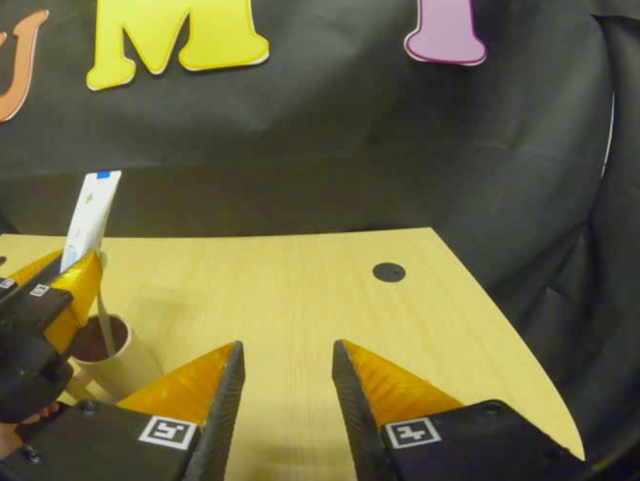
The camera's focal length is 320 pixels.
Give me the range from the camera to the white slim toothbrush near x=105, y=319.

approx. 22.9 centimeters

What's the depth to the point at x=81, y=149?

approx. 43.9 centimeters

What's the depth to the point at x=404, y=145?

approx. 47.2 centimeters

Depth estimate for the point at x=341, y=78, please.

approx. 40.7 centimeters

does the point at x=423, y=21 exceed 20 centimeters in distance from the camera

yes

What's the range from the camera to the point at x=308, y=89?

approx. 41.4 centimeters

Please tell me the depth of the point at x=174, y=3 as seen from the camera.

approx. 31.9 centimeters

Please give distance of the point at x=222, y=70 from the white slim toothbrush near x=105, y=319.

approx. 40.8 centimeters

